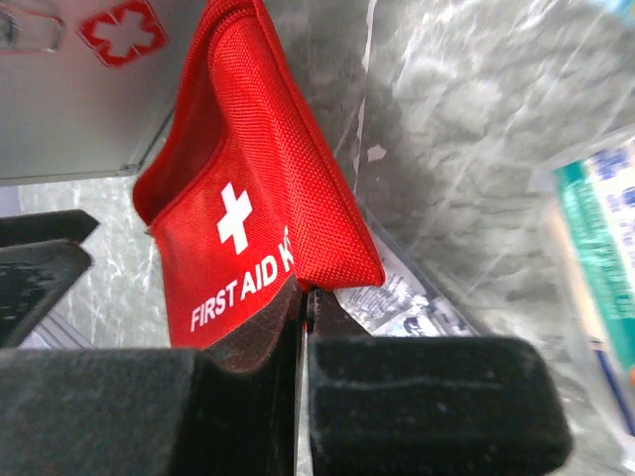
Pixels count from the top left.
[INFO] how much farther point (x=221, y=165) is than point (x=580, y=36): 7.8cm
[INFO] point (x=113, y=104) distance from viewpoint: 21.8cm
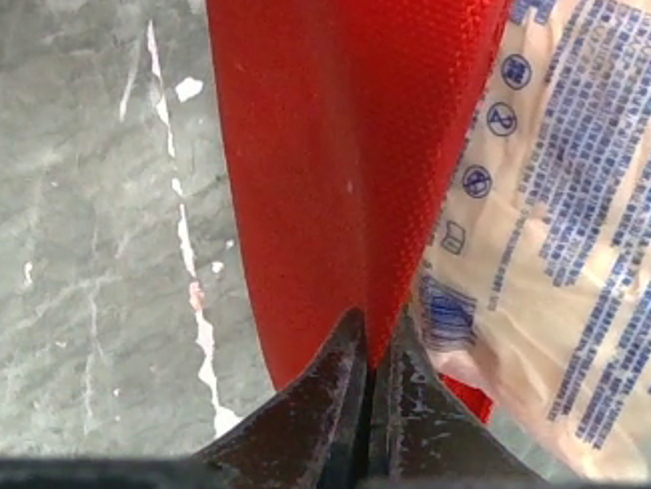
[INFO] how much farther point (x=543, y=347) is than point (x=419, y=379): 2.1cm
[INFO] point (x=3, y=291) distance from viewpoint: 24.4cm
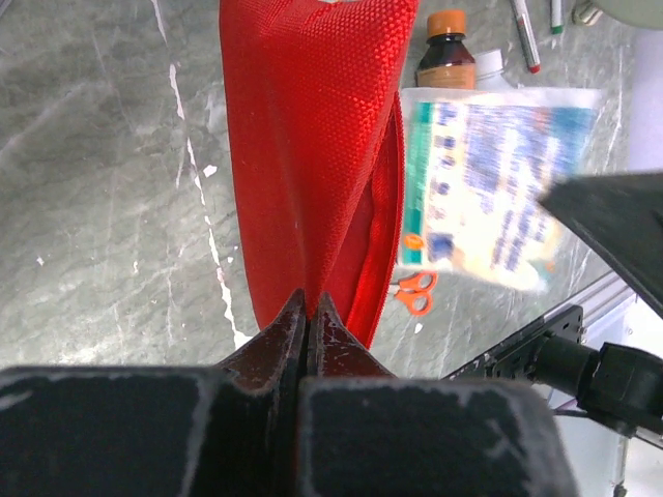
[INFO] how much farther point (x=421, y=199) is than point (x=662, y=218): 4.0cm
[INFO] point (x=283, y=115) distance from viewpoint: 10.2cm
